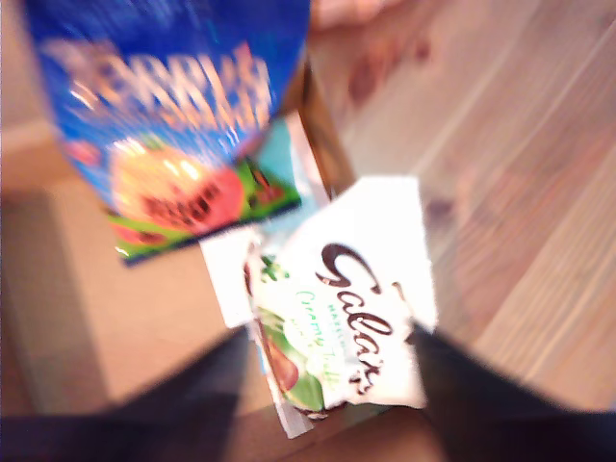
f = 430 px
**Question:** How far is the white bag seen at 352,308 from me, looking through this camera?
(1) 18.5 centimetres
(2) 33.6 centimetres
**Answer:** (1)

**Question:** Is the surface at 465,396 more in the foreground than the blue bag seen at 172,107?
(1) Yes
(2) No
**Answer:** (1)

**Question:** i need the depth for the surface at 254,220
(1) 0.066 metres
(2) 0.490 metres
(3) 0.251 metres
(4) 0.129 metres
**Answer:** (3)

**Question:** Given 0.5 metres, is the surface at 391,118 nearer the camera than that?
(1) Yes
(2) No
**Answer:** (1)

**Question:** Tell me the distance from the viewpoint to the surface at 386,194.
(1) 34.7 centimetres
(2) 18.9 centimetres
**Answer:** (2)

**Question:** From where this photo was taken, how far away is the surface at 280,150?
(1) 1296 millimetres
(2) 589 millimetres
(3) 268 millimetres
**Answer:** (3)

